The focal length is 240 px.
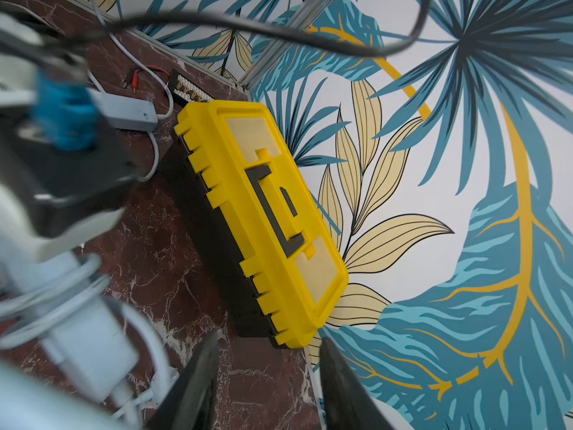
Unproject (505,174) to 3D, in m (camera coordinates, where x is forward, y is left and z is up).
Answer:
(0.395, -0.334, 0.058)

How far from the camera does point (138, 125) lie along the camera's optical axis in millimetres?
398

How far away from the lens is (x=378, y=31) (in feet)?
1.709

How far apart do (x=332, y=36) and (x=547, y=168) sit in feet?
1.587

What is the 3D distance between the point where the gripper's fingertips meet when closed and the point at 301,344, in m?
0.264

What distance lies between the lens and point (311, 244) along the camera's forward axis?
0.395 m

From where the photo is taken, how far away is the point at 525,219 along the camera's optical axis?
38.0 cm

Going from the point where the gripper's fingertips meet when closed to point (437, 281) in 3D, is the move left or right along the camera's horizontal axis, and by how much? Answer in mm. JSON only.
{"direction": "right", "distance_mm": 267}

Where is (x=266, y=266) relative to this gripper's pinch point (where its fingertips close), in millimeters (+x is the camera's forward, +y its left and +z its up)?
(231, 22, -15)

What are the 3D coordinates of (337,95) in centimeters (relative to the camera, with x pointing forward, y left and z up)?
(57.7, -11.9, 26.3)

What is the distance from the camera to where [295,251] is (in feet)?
1.181

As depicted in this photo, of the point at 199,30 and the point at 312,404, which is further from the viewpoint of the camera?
the point at 199,30

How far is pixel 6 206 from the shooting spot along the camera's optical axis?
2.54 inches

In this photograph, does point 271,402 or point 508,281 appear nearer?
point 508,281

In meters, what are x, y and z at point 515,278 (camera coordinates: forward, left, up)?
(0.384, -0.337, -0.087)

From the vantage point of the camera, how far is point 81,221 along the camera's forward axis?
76 mm

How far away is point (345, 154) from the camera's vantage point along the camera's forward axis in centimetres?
55.9

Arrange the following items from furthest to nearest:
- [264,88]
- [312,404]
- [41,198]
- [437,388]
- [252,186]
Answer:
[264,88] > [312,404] > [437,388] > [252,186] > [41,198]

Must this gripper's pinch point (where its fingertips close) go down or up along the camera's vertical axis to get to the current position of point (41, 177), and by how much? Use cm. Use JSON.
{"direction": "up", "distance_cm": 6.0}

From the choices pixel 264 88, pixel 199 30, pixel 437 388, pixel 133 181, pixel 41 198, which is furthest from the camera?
pixel 264 88

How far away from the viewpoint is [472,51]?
0.424 m

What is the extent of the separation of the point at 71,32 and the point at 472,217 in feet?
2.403

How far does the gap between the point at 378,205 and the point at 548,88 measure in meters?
0.277

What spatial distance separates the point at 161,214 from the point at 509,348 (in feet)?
1.891

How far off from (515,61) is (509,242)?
0.841 feet

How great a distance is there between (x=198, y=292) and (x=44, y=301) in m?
0.301
